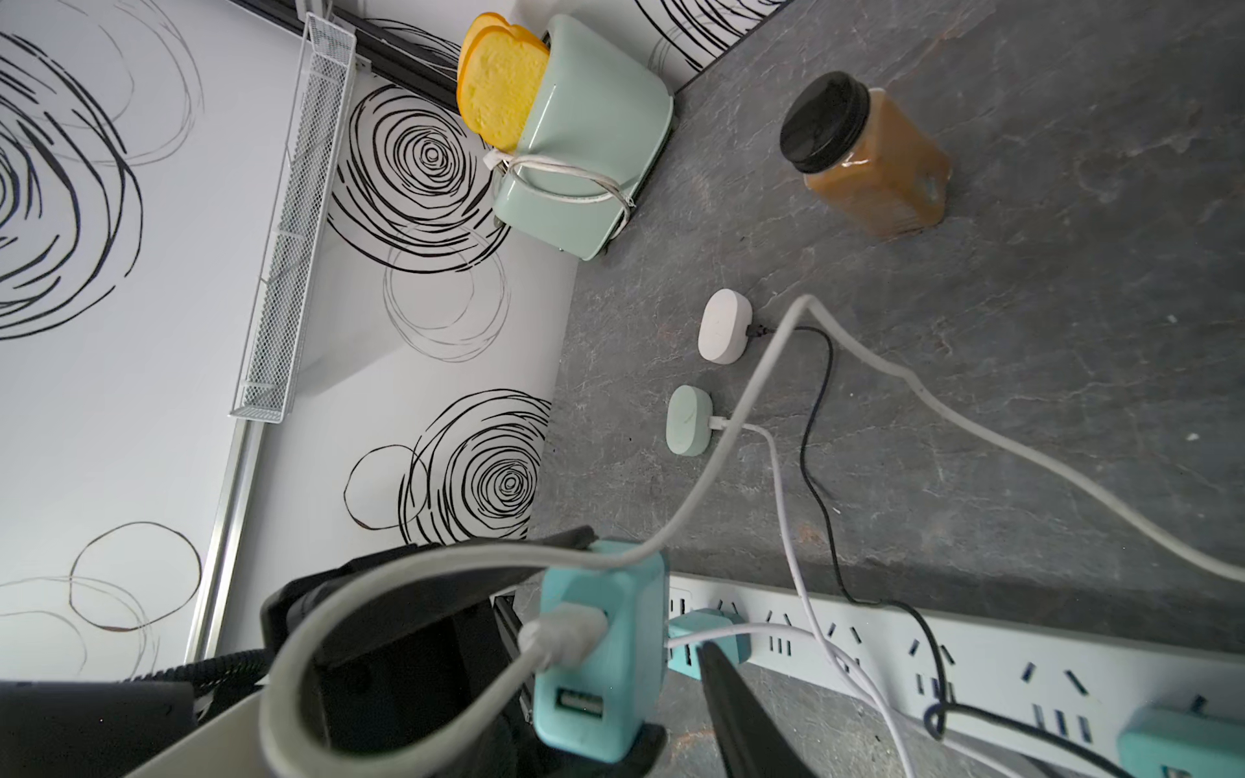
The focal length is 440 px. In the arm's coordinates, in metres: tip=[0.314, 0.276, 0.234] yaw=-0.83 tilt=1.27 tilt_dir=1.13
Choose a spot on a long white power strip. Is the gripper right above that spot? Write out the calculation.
Long white power strip: pixel (1011, 646)
Going straight down, the gripper lands at: (956, 679)
Offset right in the picture ~ 0.024 m
Offset up in the picture ~ 0.010 m
Picture right, in the arm's axes = (cos(yaw), sin(yaw)) = (cos(-0.83), sin(-0.83)) = (0.675, -0.738)
Picture up, in the arm's axes = (-sin(yaw), cos(yaw)) = (0.738, 0.675)
Move = offset right * picture right + offset up * picture up = 0.024 * (0.675, -0.738) + 0.010 * (0.738, 0.675) = (0.024, -0.011) m
Target = tip + move = (0.314, 0.276) + (0.024, -0.011) = (0.338, 0.265) m
Length of the move = sqrt(0.024**2 + (-0.011)**2) = 0.026 m
Lined up (within 0.02 m)? 0.026 >= 0.02, so no
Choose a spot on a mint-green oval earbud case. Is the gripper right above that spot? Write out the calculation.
Mint-green oval earbud case: pixel (690, 421)
Going straight down, the gripper lands at: (956, 679)
Offset right in the picture ~ -0.143 m
Offset up in the picture ~ 0.192 m
Picture right, in the arm's axes = (cos(yaw), sin(yaw)) = (cos(-0.83), sin(-0.83)) = (0.675, -0.738)
Picture up, in the arm's axes = (-sin(yaw), cos(yaw)) = (0.738, 0.675)
Move = offset right * picture right + offset up * picture up = -0.143 * (0.675, -0.738) + 0.192 * (0.738, 0.675) = (0.045, 0.235) m
Target = tip + move = (0.314, 0.276) + (0.045, 0.235) = (0.359, 0.511) m
Length of the move = sqrt(0.045**2 + 0.235**2) = 0.239 m
Lined up (within 0.02 m)? 0.239 >= 0.02, so no
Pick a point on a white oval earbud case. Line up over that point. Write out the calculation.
White oval earbud case: pixel (725, 328)
Going straight down, the gripper lands at: (956, 679)
Offset right in the picture ~ -0.085 m
Offset up in the picture ~ 0.251 m
Picture right, in the arm's axes = (cos(yaw), sin(yaw)) = (cos(-0.83), sin(-0.83)) = (0.675, -0.738)
Picture up, in the arm's axes = (-sin(yaw), cos(yaw)) = (0.738, 0.675)
Move = offset right * picture right + offset up * picture up = -0.085 * (0.675, -0.738) + 0.251 * (0.738, 0.675) = (0.128, 0.232) m
Target = tip + move = (0.314, 0.276) + (0.128, 0.232) = (0.442, 0.508) m
Length of the move = sqrt(0.128**2 + 0.232**2) = 0.265 m
Lined up to begin with (within 0.02 m)? 0.265 >= 0.02, so no
